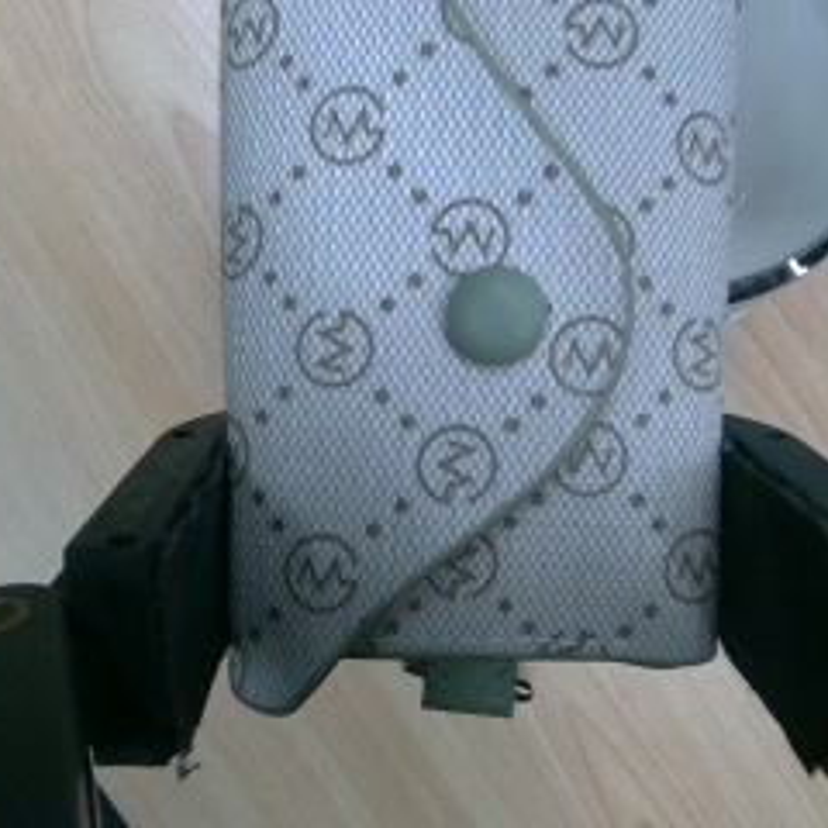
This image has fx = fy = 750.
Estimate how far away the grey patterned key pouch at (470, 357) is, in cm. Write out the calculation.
Physical span: about 5.4 cm
Opposite edges: (229, 357), (719, 357)
Span in the image = 719 - 229 = 490 px
Distance from the camera = focal length * physical span / span in the image = 750 * 5.4 / 490 = 8.3 cm
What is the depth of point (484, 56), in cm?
7.8
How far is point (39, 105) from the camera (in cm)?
21.7
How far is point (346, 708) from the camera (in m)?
0.234
